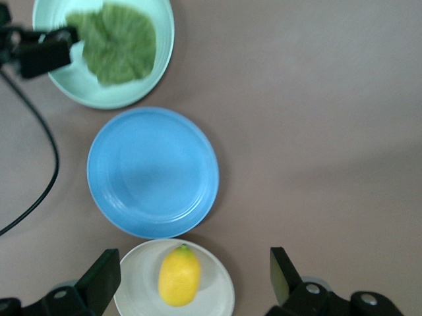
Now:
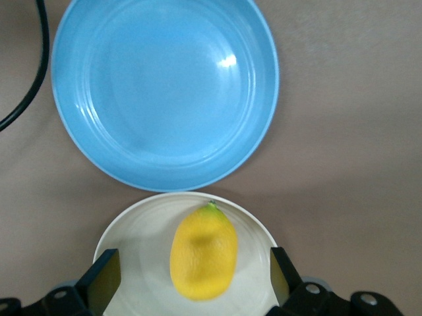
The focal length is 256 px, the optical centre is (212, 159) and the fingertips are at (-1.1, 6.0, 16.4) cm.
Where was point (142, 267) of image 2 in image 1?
[144, 285]
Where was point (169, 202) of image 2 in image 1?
[157, 245]
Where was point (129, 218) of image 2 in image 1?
[133, 255]
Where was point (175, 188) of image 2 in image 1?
[160, 237]
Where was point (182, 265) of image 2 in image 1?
[164, 285]
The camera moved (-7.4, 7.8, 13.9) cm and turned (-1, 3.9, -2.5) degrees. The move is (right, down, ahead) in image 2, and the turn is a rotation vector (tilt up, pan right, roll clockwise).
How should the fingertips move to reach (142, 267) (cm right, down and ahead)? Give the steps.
Same point in image 1: (144, 285)
Lens distortion: small
Without the rotation = (144, 285) rotated by (1, -3.9, 2.5) degrees = (120, 279)
Shift in x = 120 - 142 = -22 px
Pixels from centre = 120 - 212 = -92 px
Depth = (focal length * move right - pixels from centre * move ahead) / shift = (256 * (-7.4) - (-92) * 13.9) / (-22) = (-1894.4 - (-1278.8)) / (-22) = -615.6 / (-22) = 28.0 cm
Right of the camera ~ -7.7 cm
Down from the camera ~ 12.0 cm
From the fingertips = (right, down, depth) - fingertips = (-7.7, 12.0, 28.0) - (-1.1, 6.0, 16.4) = (-6.6, 6.0, 11.6) cm
Between the fingers? no
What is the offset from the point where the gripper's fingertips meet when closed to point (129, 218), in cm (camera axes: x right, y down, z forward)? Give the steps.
Same point in image 1: (133, 255)
Lens distortion: small
Without the rotation = (133, 255) rotated by (1, -3.9, 2.5) degrees = (110, 248)
Shift in y = 248 - 218 = 30 px
Pixels from centre = 248 - 159 = 89 px
Depth = (focal length * move down - pixels from centre * move ahead) / shift = (256 * 7.8 - 89 * 13.9) / 30 = (1996.8 - 1237.1) / 30 = 759.7 / 30 = 25.3 cm
Right of the camera ~ -8.3 cm
Down from the camera ~ 6.0 cm
From the fingertips = (right, down, depth) - fingertips = (-8.3, 6.0, 25.3) - (-1.1, 6.0, 16.4) = (-7.2, 0.0, 8.9) cm
Between the fingers? no
